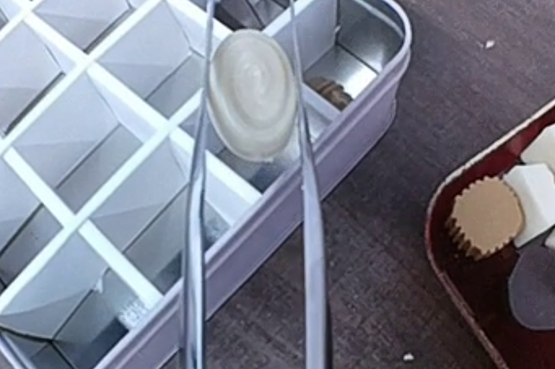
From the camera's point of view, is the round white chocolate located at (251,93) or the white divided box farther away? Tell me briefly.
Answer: The white divided box is further away.
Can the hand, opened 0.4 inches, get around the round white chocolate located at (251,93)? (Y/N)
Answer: N.
